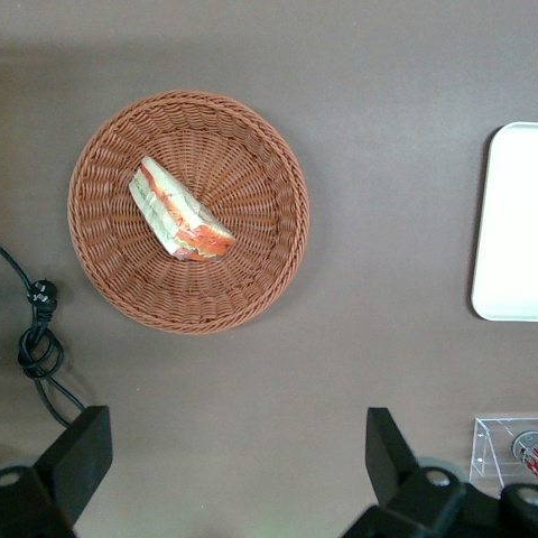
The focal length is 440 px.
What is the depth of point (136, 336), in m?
0.609
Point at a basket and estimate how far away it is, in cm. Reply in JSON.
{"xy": [230, 157], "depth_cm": 55.1}
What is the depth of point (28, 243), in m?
0.583
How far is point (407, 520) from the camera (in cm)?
8.5
